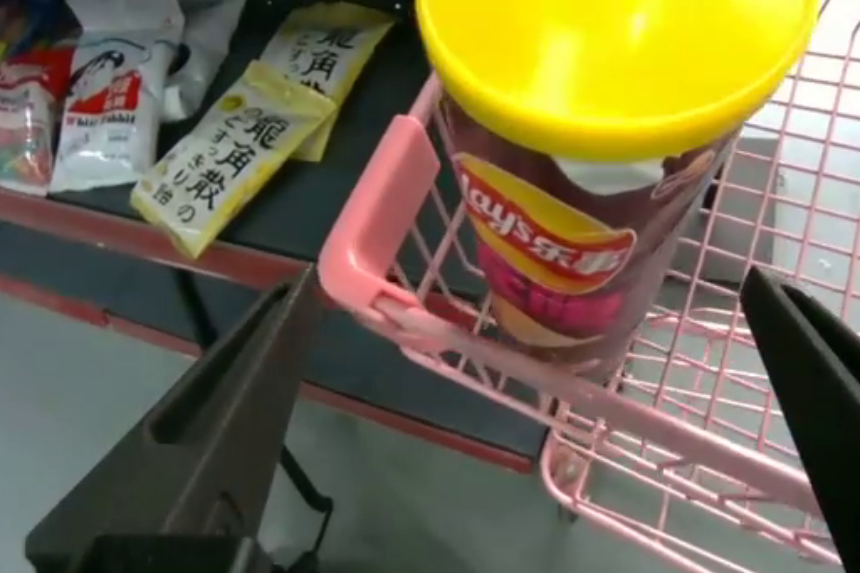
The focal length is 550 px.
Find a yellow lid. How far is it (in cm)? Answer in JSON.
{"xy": [610, 81], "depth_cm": 8.9}
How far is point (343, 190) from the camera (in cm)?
49.4
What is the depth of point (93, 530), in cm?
6.2
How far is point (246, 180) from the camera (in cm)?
49.0
